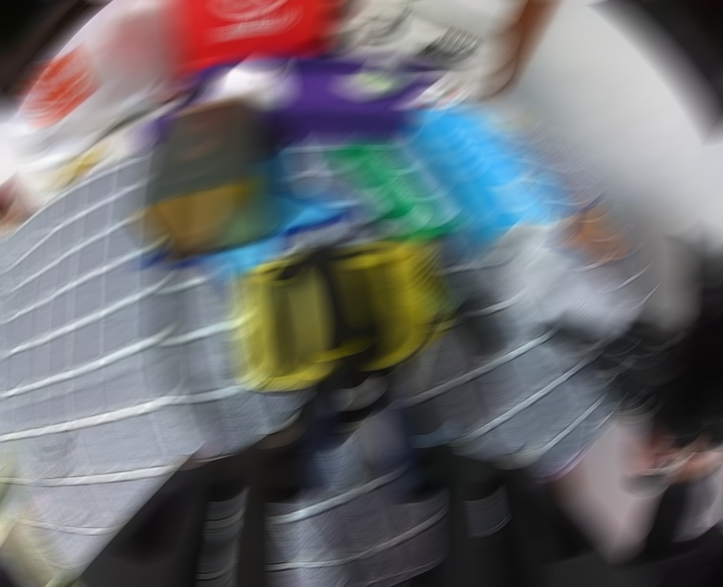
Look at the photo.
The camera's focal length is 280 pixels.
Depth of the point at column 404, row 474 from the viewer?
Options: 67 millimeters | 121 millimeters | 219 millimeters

67 millimeters

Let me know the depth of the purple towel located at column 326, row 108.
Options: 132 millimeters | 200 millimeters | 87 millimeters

200 millimeters

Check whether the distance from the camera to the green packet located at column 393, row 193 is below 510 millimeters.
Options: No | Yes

Yes

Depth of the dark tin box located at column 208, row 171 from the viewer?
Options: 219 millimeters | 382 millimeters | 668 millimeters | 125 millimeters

125 millimeters

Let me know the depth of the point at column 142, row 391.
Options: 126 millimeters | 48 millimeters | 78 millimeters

126 millimeters

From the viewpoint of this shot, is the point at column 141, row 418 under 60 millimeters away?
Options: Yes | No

No

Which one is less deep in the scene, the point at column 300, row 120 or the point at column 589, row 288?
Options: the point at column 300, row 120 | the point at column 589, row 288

the point at column 589, row 288

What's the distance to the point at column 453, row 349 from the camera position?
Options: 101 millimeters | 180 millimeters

180 millimeters

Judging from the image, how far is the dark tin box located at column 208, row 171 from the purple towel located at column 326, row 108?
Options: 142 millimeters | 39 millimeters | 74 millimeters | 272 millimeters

142 millimeters

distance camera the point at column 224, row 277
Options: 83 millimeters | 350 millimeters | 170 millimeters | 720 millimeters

170 millimeters

